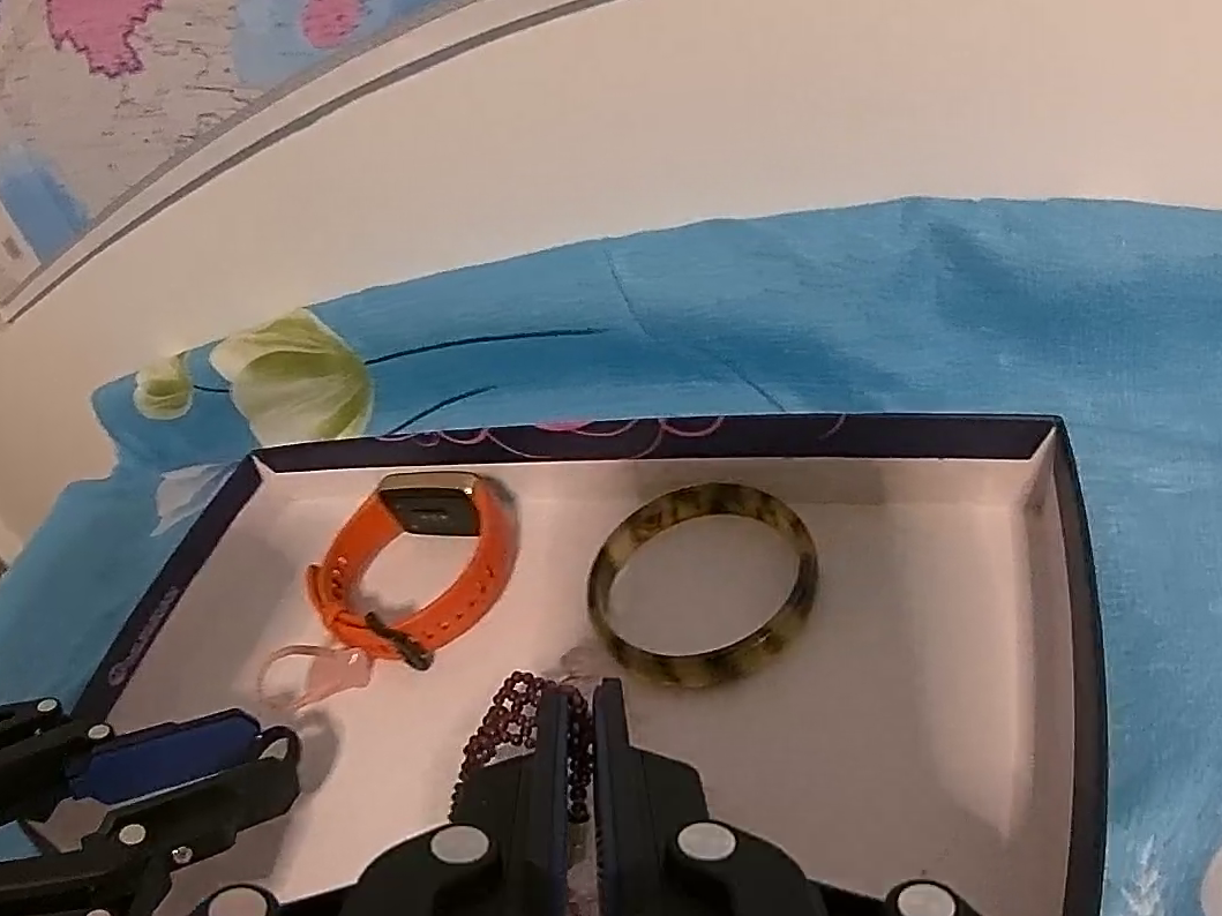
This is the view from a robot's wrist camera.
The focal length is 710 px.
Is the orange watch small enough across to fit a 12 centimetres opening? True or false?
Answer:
true
